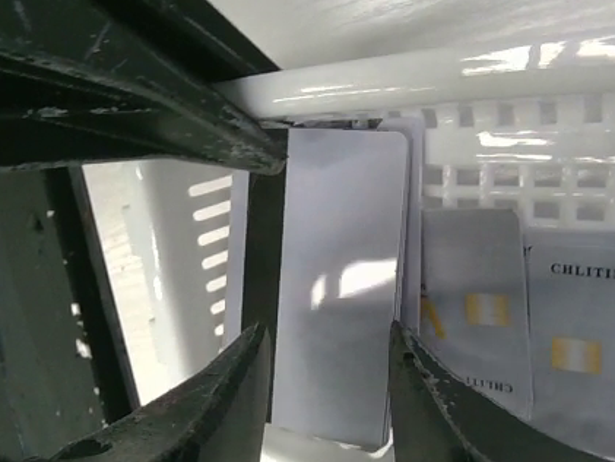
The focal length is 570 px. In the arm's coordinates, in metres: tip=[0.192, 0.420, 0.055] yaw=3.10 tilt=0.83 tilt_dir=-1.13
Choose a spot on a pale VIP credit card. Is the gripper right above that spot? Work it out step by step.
Pale VIP credit card: at (474, 326)
Going straight down, the gripper lands at: (334, 335)
Error right in the picture ≈ 0.033 m
Error up in the picture ≈ 0.002 m
Picture right, in the arm's axes = (cos(yaw), sin(yaw)) = (cos(3.10), sin(3.10)) = (-0.999, 0.042)
Picture up, in the arm's axes = (-sin(yaw), cos(yaw)) = (-0.042, -0.999)
Move = error right · picture right + error up · picture up = 0.033 · (-0.999, 0.042) + 0.002 · (-0.042, -0.999) = (-0.033, -0.001) m
Goal = tip + move = (0.192, 0.420) + (-0.033, -0.001) = (0.159, 0.419) m
Distance to move = √((-0.033)² + (-0.001)²) = 0.033 m
Lined up (within 0.02 m)? 0.033 ≥ 0.02, so no
